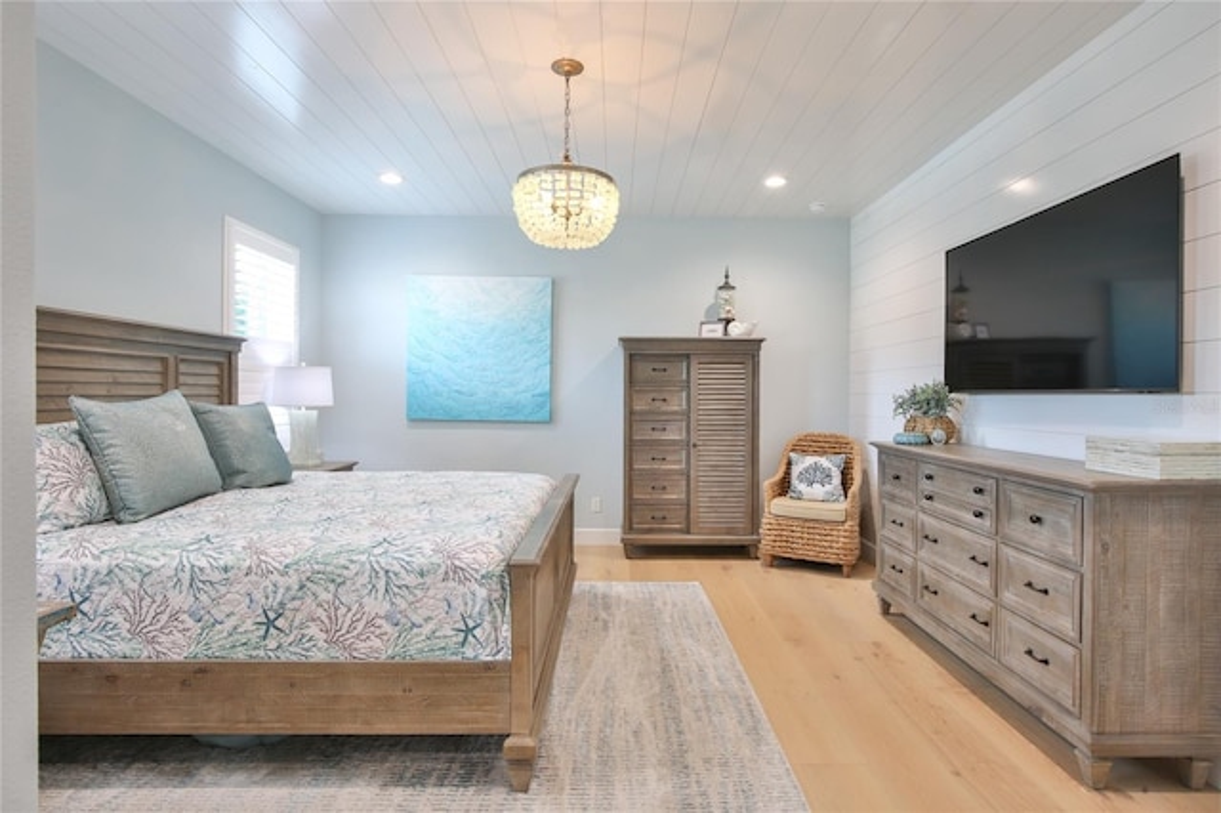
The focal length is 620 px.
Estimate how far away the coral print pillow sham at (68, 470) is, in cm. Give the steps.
Opposite edges: (72, 421), (72, 528)
Actual size ≈ 35.9 cm
Size in the image = 528 − 421 = 107 px
Depth = focal length × actual size / size in the image = 620 × 35.9 / 107 = 208.0 cm
